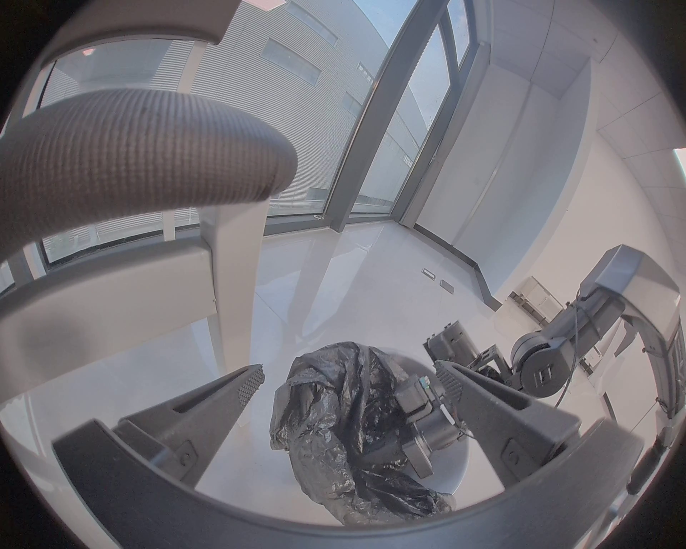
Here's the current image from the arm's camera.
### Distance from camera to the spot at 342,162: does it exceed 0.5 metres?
Yes.

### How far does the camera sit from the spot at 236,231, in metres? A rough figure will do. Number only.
0.08

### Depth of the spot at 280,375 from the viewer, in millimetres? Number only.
406

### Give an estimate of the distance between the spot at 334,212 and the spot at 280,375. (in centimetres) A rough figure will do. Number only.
102

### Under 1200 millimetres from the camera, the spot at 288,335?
Yes.

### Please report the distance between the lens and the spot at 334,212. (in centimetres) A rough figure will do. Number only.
118

